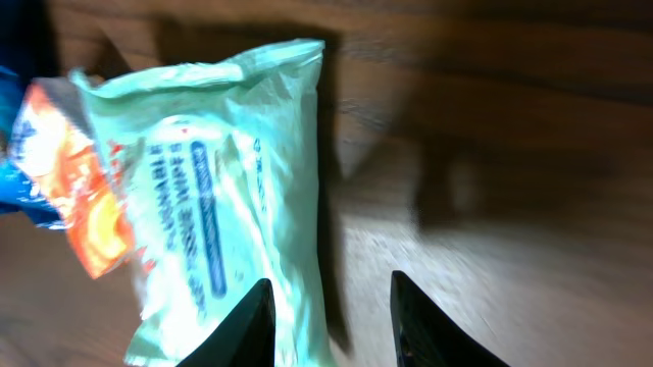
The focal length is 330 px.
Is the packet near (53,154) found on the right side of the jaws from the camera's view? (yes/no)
no
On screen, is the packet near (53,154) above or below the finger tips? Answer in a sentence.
The packet near (53,154) appears above the finger tips in the 2D image.
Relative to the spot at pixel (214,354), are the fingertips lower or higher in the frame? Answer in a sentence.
The fingertips are higher in the frame.
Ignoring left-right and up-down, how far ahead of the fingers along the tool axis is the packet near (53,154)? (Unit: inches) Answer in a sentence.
Along the gripper's pointing direction, the packet near (53,154) lies ahead of the fingertips by 1.8 in.
